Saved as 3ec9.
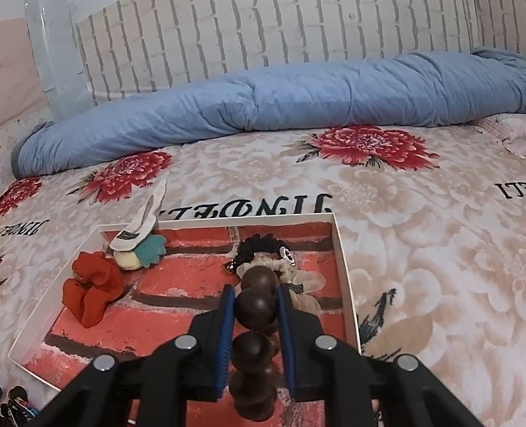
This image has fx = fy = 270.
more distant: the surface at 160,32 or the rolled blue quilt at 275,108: surface at 160,32
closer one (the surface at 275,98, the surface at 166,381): surface at 166,381
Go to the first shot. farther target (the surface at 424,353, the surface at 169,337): surface at 169,337
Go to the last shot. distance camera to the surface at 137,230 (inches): 12.4
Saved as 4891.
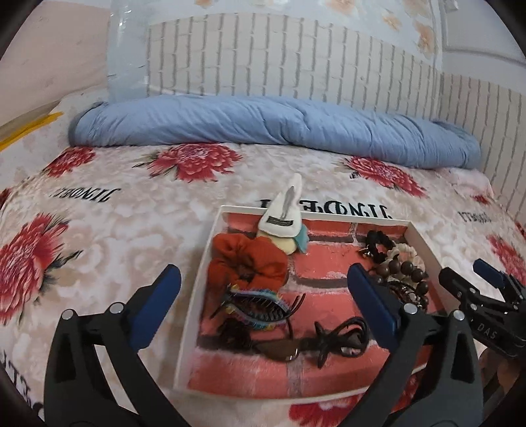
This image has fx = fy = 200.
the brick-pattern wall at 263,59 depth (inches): 32.3
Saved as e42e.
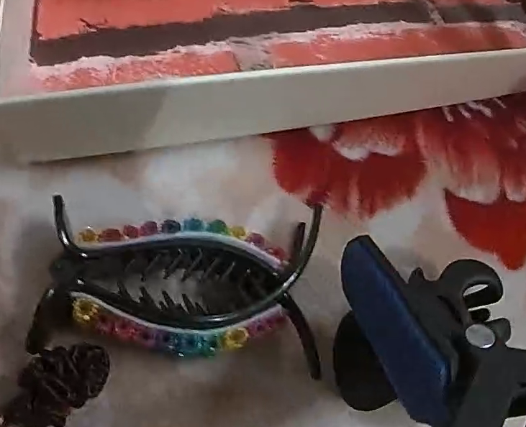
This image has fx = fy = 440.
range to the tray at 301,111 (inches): 6.0
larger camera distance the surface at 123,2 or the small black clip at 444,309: surface at 123,2
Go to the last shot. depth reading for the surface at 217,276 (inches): 5.2
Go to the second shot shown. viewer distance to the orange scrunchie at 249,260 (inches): 7.8
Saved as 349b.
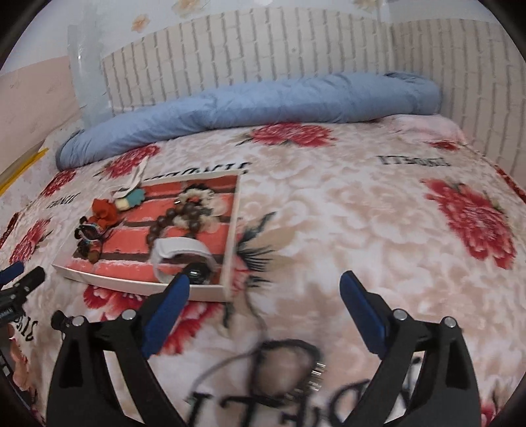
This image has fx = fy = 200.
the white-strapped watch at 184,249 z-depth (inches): 7.1
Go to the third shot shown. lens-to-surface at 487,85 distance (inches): 7.0
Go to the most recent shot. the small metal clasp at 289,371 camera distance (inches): 5.4
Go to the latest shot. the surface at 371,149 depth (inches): 18.6
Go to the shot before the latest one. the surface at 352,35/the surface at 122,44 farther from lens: surface at 352,35
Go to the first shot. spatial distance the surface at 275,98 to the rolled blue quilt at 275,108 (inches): 1.2
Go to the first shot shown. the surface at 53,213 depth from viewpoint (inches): 19.5
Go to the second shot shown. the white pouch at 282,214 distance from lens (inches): 10.8
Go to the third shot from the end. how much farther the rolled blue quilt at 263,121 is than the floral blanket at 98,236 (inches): 14.5
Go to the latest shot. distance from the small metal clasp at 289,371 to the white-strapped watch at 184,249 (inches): 5.9
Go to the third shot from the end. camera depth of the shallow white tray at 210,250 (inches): 8.8
